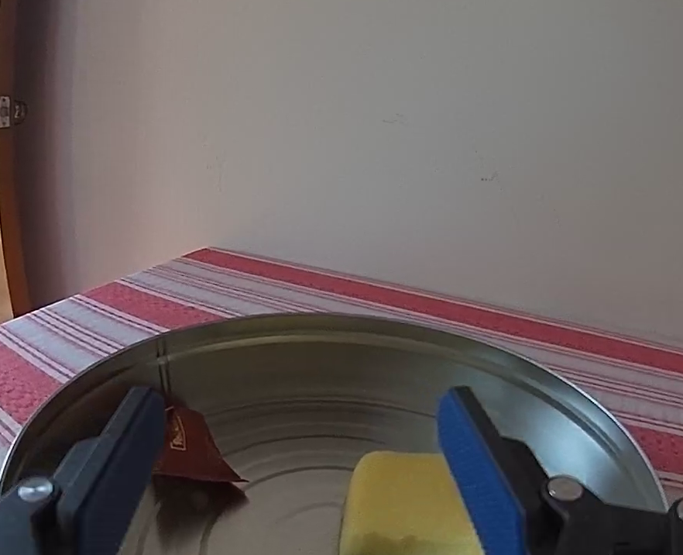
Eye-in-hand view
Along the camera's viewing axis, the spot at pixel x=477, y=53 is 451 millimetres out.
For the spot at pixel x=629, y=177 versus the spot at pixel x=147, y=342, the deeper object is the spot at pixel x=629, y=177.
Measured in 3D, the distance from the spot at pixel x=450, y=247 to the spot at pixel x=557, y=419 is 322 millimetres.
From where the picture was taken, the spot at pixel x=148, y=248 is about 708 millimetres away.
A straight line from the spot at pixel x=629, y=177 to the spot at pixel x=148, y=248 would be 675 millimetres long.
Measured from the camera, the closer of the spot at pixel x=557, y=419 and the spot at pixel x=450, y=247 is the spot at pixel x=557, y=419.
